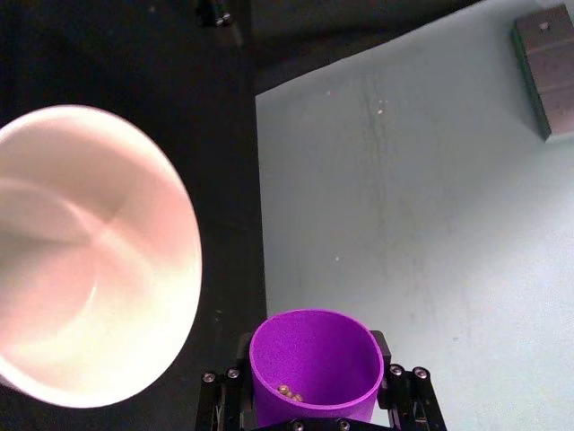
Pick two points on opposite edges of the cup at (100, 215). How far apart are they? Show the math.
Physical size ~ 13.1 cm
Endpoints: (100, 110), (100, 405)
Apparent size = 405 - 110 = 295 px
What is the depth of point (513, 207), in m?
0.669
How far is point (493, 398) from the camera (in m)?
0.614
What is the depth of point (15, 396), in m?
0.191
